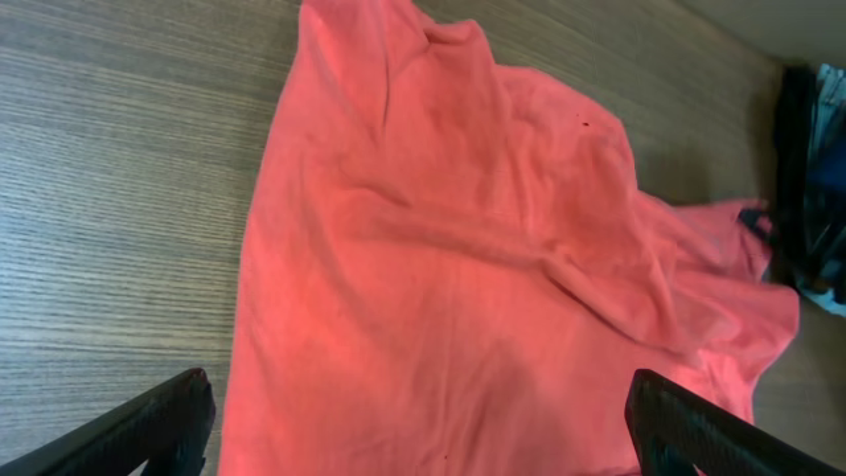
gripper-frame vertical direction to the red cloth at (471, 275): Down
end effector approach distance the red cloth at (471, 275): 17.6 centimetres
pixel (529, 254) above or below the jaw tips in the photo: Above
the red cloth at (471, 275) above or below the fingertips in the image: Above
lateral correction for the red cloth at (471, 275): Right
